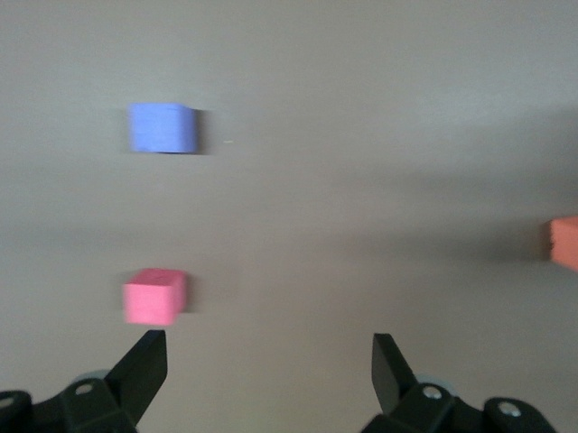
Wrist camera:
<question>Shifting the gripper to the camera's right: is that moving closer to the red-pink cube at pixel (155, 293)?</question>
<answer>no</answer>
<question>If the image centre were the origin and the x-axis pointed right, would the red-pink cube at pixel (155, 293)'s x value be positive or negative?</question>
<answer>negative</answer>
